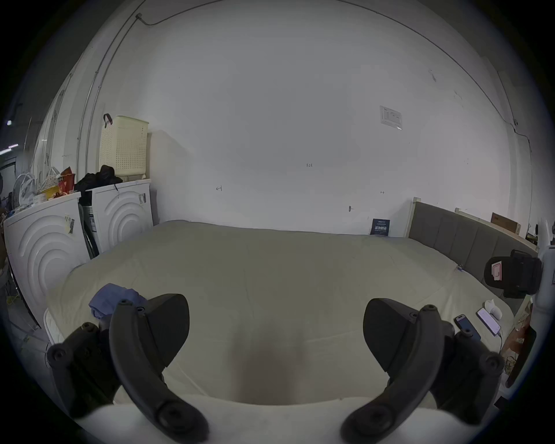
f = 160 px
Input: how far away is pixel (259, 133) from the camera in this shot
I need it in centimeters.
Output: around 102.2 cm
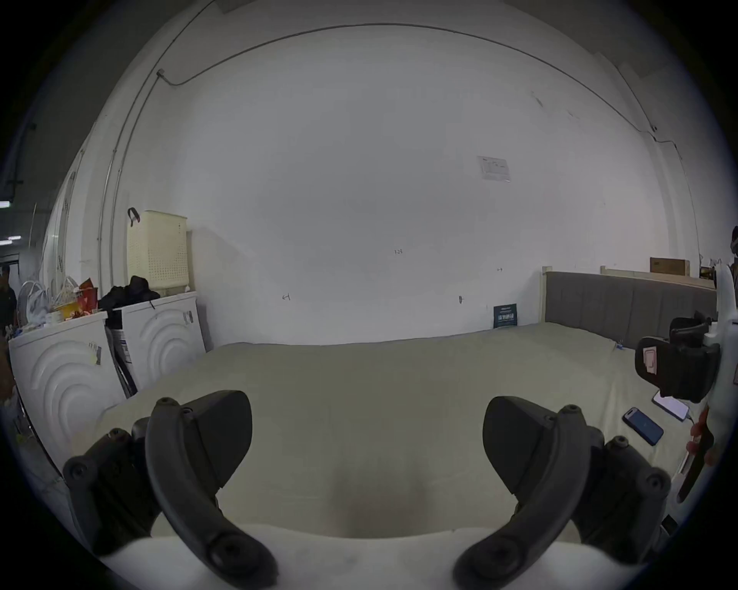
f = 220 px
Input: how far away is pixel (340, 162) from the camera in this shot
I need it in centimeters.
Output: around 106.7 cm
